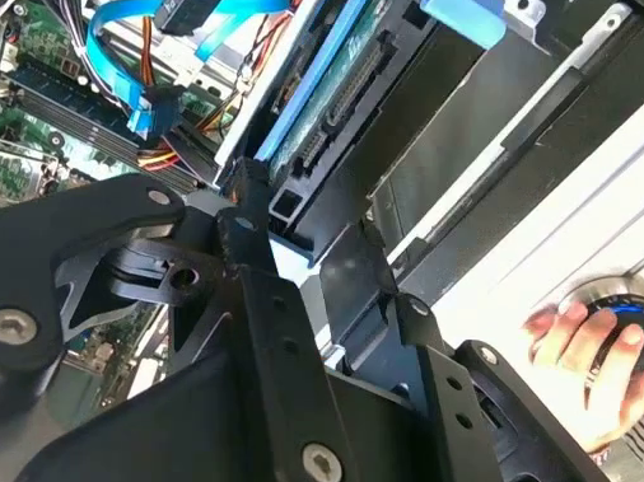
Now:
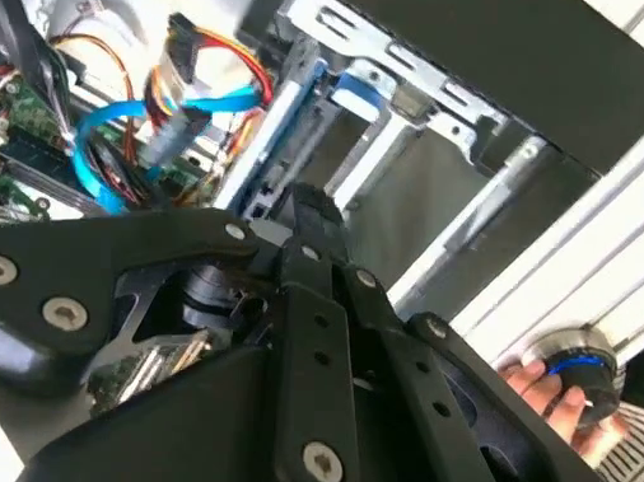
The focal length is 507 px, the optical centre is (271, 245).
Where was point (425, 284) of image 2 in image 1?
[480, 189]
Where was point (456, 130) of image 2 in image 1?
[523, 3]
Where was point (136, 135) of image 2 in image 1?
[155, 51]
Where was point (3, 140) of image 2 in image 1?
[12, 66]
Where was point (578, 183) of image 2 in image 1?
out of view
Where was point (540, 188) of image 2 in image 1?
[623, 66]
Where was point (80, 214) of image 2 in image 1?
[95, 150]
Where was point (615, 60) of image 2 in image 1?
out of view
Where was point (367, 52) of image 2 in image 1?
out of view
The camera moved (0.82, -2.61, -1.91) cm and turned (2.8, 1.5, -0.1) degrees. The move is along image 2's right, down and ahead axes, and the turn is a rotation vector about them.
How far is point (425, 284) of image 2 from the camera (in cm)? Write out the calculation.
In image 1: (480, 189)
Lens distortion: small
With the camera's turn undone = (480, 189) rotated by (-2.8, -1.5, 0.1) degrees = (464, 215)
Parallax in y = 215 - 284 = -69 px
Pixels from centre = 215 - 245 = -30 px
Depth = (focal length * move down - pixels from centre * move ahead) / parallax = (507 * (-2.61) - (-30) * (-1.91)) / (-69) = (-1323.27 - 57.3) / (-69) = -1380.57 / (-69) = 20.0 cm
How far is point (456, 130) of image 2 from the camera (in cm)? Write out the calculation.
In image 1: (523, 3)
Lens distortion: small
With the camera's turn undone = (523, 3) rotated by (-2.8, -1.5, 0.1) degrees = (502, 36)
Parallax in y = 36 - 130 = -94 px
Pixels from centre = 36 - 245 = -209 px
Depth = (focal length * move down - pixels from centre * move ahead) / parallax = (507 * (-2.61) - (-209) * (-1.91)) / (-94) = (-1323.27 - 399.19) / (-94) = -1722.46 / (-94) = 18.3 cm
